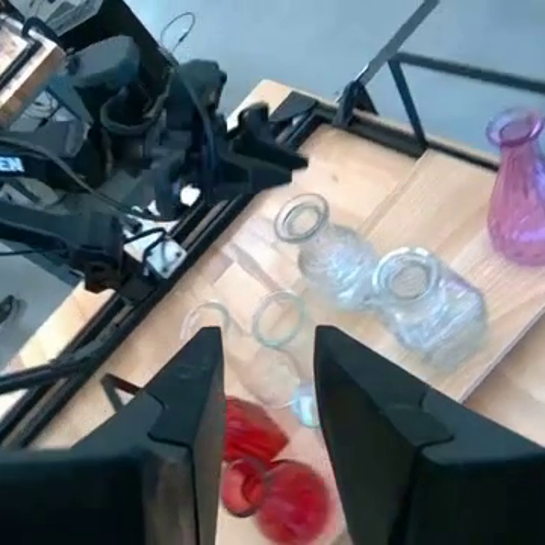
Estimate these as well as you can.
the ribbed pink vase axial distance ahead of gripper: 278 mm
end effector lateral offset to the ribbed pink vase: right: 241 mm
